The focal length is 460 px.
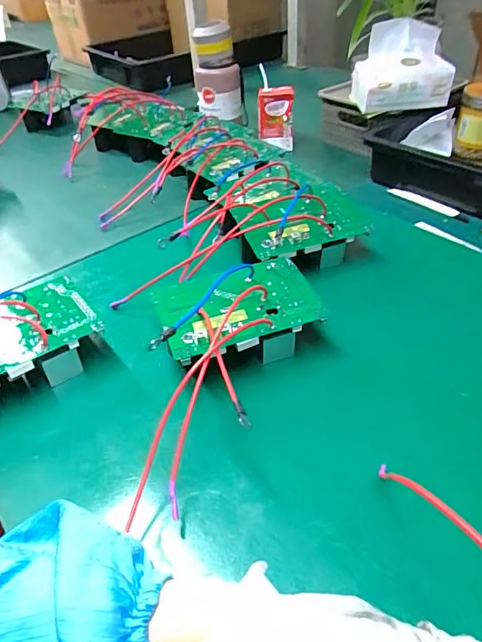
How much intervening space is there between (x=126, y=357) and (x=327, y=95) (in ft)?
2.30

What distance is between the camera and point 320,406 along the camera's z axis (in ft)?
1.44

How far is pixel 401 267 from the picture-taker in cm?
60.3

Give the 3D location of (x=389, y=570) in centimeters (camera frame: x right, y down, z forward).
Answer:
(10.5, 17.7, 32.3)

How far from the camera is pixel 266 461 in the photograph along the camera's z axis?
392 millimetres

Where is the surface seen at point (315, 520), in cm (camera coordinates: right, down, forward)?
(5.7, 15.4, 35.2)

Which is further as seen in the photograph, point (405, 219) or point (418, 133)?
point (418, 133)

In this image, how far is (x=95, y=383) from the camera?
0.47 metres

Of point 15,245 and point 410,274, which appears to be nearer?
point 410,274

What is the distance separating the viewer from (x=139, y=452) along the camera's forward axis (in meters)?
0.40

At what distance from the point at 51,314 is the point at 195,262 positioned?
16.8 centimetres

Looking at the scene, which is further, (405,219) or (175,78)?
(175,78)

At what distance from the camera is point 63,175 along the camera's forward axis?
88.9 centimetres

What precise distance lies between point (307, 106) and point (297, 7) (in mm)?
294

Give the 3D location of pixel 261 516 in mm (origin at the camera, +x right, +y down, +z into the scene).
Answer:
(16, 152, 354)

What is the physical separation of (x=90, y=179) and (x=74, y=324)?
51.3 cm

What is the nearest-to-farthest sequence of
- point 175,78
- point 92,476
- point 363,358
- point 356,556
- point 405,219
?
point 356,556
point 92,476
point 363,358
point 405,219
point 175,78

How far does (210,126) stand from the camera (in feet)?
2.75

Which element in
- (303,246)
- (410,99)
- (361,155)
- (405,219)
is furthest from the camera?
(361,155)

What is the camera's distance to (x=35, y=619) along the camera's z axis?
10.15 inches

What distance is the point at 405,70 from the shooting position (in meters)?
0.73

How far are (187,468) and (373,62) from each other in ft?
2.34

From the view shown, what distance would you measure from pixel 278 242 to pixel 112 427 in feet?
0.94
